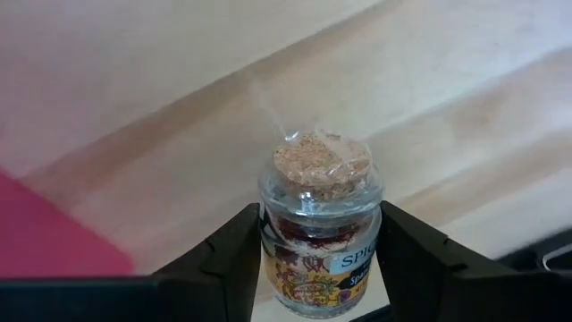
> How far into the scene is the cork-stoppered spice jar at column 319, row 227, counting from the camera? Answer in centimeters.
About 7.7 cm
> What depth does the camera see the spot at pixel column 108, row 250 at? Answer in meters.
About 0.117 m
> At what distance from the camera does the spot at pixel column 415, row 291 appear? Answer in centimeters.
About 7.1 cm
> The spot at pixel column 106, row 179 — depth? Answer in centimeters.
About 10.2 cm
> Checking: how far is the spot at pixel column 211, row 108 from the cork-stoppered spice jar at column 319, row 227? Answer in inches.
About 2.1 in
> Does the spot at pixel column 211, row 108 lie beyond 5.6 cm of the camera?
Yes
